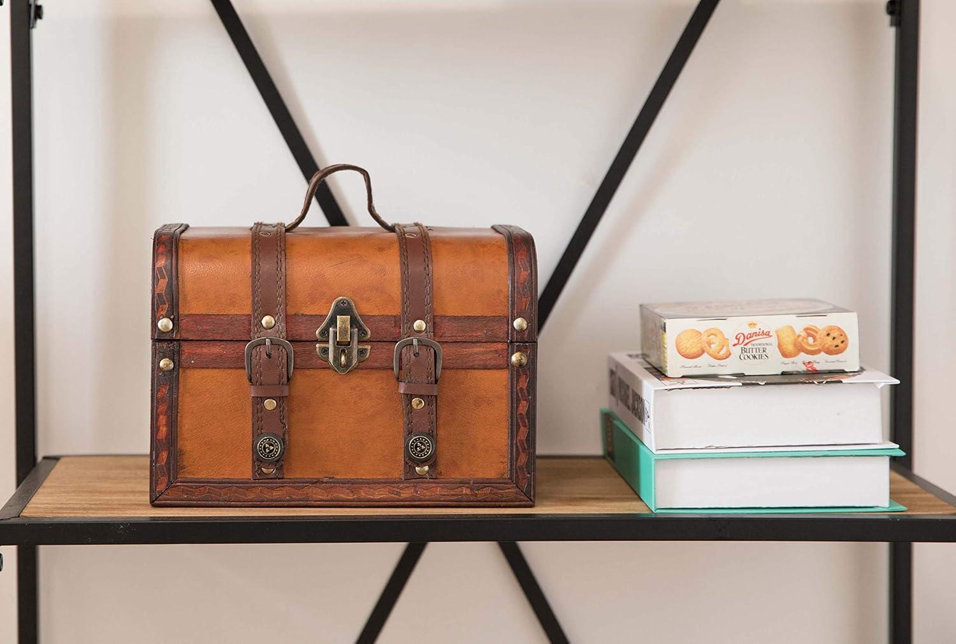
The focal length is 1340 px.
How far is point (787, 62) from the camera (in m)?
1.249
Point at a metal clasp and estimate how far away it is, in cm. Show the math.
Position in the image: (343, 336)
Edges: (342, 297), (343, 374)
Size in the image = √((343 - 342)² + (374 - 297)²) = 77 px
Real size ≈ 5.7 cm
Depth = focal length × real size / size in the image = 1340 × 5.7 / 77 = 99.2 cm
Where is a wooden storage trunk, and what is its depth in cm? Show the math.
Position in the image: (342, 366)
Edges: (153, 366), (535, 363)
Size in the image = √((535 - 153)² + (366 - 363)²) = 382 px
Real size ≈ 28.9 cm
Depth = focal length × real size / size in the image = 1340 × 28.9 / 382 = 101.4 cm
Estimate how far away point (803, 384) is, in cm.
101.2
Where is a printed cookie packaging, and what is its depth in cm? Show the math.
Position in the image: (749, 337)
Edges: (640, 334), (858, 337)
Size in the image = √((858 - 640)² + (337 - 334)²) = 218 px
Real size ≈ 16.8 cm
Depth = focal length × real size / size in the image = 1340 × 16.8 / 218 = 103.3 cm
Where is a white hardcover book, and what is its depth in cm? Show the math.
Position in the image: (745, 407)
Edges: (611, 401), (881, 413)
Size in the image = √((881 - 611)² + (413 - 401)²) = 270 px
Real size ≈ 20.6 cm
Depth = focal length × real size / size in the image = 1340 × 20.6 / 270 = 102.2 cm
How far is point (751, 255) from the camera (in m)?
1.264
